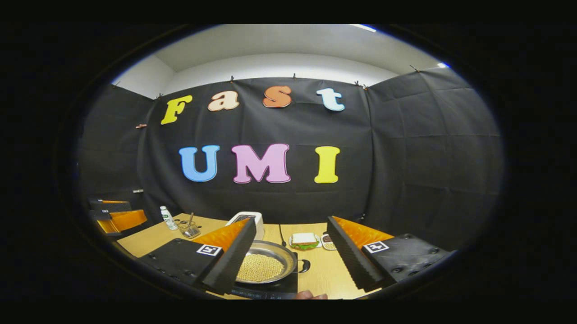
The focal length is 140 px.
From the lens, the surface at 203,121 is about 30 inches away.
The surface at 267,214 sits 33 inches from the camera.
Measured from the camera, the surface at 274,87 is 29 inches away.
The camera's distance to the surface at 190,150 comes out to 31 inches.
